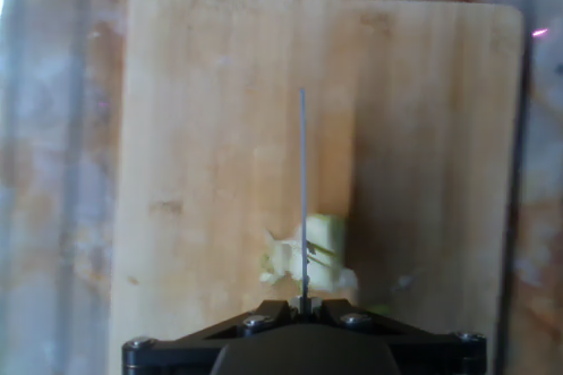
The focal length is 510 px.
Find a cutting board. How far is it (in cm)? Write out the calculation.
Location: (403, 65)
Endpoints: (119, 179), (505, 200)
Apparent span = sqrt((505 - 119)**2 + (200 - 179)**2) = 387 px
Real span ~ 23.3 cm
Depth = focal length * real span / apparent span = 510 * 23.3 / 387 = 30.7 cm
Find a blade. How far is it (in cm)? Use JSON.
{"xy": [303, 95], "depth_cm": 30.5}
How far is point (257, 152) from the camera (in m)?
0.31
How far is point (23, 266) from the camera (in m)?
0.33
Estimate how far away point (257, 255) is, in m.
0.31
